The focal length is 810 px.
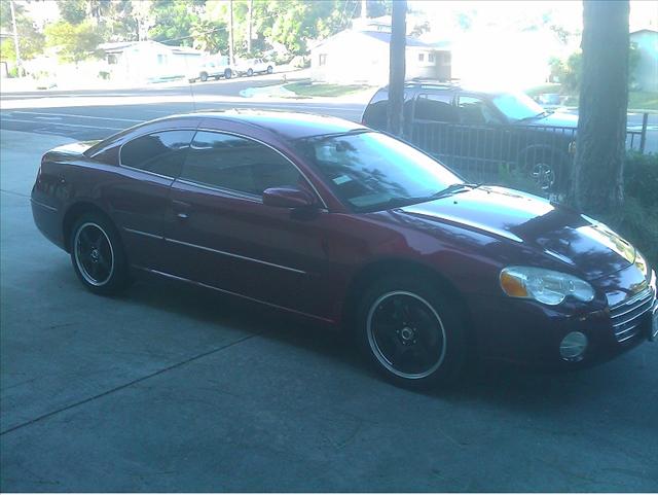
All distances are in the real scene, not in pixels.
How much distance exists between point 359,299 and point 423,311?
0.49 meters

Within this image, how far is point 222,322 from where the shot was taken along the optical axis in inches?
236

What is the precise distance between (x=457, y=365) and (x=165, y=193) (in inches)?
103

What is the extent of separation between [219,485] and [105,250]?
320 centimetres

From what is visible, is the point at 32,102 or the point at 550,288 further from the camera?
the point at 32,102

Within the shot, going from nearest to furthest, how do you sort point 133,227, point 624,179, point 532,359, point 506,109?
point 532,359 < point 133,227 < point 624,179 < point 506,109

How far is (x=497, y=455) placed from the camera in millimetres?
4016

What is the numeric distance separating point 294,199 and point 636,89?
41783 millimetres

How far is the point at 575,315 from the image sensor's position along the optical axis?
439cm

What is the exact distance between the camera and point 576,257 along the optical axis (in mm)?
4711

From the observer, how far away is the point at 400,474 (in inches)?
150

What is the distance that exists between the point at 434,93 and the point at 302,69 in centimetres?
5757

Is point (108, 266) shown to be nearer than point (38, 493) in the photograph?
No

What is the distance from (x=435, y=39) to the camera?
5638cm

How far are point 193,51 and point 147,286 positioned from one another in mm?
63917

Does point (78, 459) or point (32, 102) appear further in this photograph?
point (32, 102)

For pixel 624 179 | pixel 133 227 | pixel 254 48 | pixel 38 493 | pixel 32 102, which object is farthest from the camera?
pixel 254 48

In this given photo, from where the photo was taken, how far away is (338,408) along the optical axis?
456 cm

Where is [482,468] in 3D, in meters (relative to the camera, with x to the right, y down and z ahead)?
(0.74, 1.06, 3.88)

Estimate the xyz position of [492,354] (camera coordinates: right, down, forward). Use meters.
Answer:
(0.93, 0.60, 4.56)

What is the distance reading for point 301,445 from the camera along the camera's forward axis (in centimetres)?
410

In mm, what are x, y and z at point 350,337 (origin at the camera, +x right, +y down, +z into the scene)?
(137, 582, 5262)

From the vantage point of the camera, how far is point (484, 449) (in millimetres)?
4082
